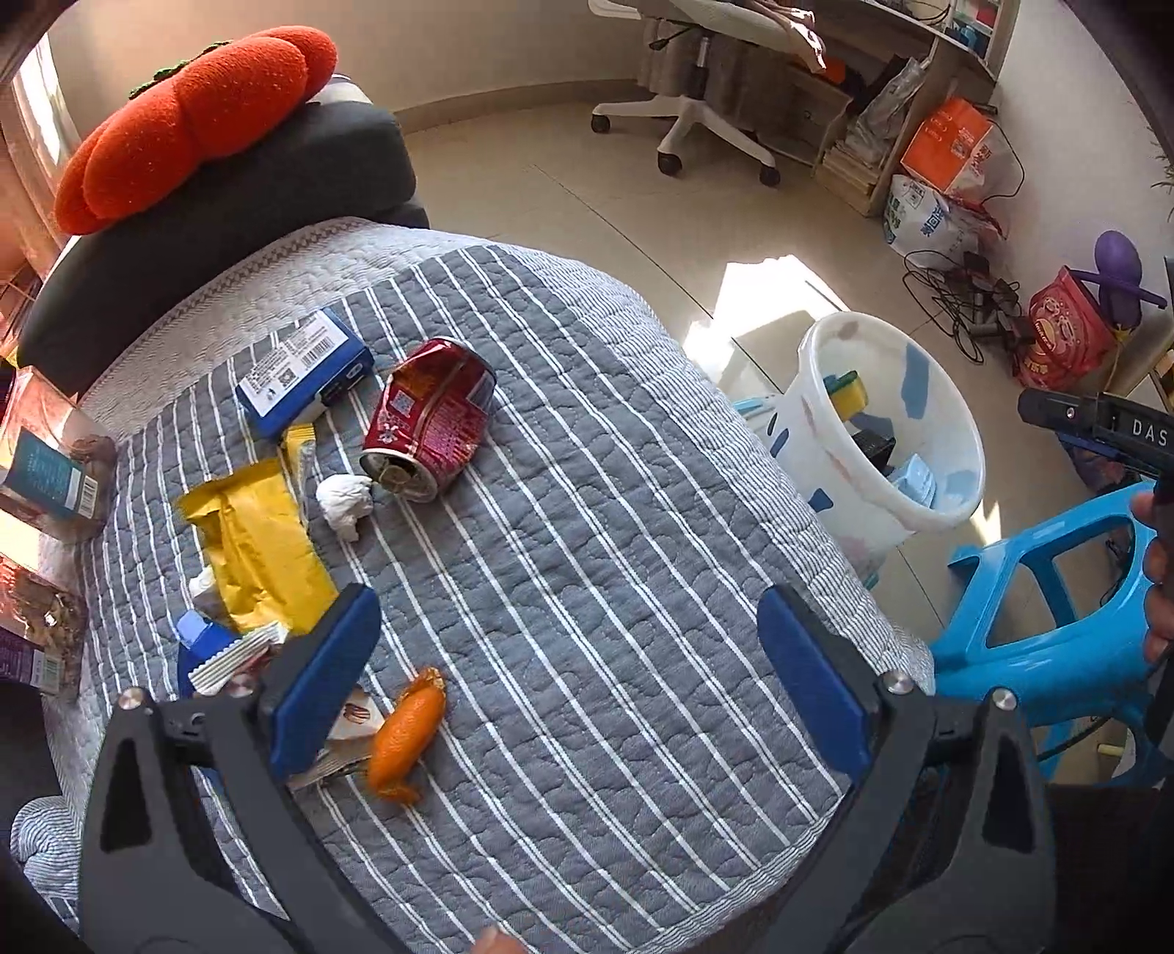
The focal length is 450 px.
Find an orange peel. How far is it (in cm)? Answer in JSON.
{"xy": [408, 734], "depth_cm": 17.1}
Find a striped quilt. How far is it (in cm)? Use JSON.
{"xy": [587, 514], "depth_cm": 25.3}
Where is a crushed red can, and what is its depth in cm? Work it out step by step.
Pixel: (430, 418)
Endpoints: (400, 498), (461, 344)
Size in the image = sqrt((461 - 400)**2 + (498 - 344)**2) = 166 px
True size ~ 9.3 cm
Depth = focal length * true size / size in the image = 450 * 9.3 / 166 = 25.2 cm
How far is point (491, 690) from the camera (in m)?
0.205
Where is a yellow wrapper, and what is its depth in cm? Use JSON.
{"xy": [253, 543], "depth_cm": 18.9}
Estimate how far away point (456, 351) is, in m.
0.244
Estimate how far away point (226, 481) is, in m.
0.194
